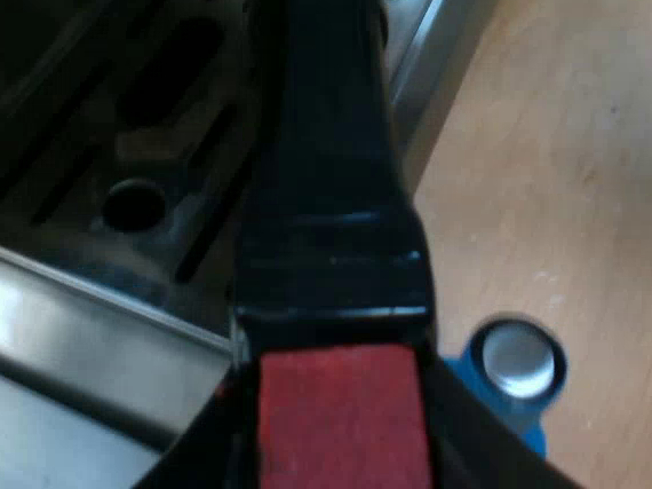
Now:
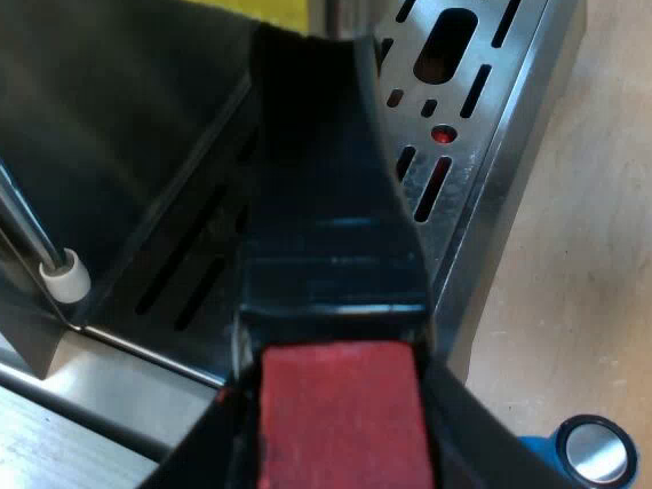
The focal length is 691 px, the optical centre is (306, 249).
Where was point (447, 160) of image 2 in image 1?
hidden
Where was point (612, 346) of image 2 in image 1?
[550, 261]
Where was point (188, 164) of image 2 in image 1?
[63, 39]
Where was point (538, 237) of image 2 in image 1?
[475, 146]
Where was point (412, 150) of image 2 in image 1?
hidden
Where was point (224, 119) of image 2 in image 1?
out of view
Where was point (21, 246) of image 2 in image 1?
out of view
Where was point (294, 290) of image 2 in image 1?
moved
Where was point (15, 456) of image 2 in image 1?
out of view
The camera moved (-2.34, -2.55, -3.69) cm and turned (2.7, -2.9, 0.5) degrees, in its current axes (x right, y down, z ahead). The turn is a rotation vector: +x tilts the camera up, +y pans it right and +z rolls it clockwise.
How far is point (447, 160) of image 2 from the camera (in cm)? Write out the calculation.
Match in image 1: hidden, so can't triangulate
Estimated depth ≈ 29.3 cm
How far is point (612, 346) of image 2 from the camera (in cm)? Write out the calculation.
Match in image 1: (550, 261)
Lens distortion: small
With the camera's turn undone = (550, 261) rotated by (-2.7, 2.9, -0.5) degrees = (591, 292)
Parallax in y = 292 - 346 = -54 px
Pixels from centre = 292 - 249 = 43 px
Depth = (focal length * move down - pixels from centre * move ahead) / parallax = (691 * (-2.55) - 43 * (-3.69)) / (-54) = (-1762.05 - (-158.67)) / (-54) = -1603.38 / (-54) = 29.7 cm
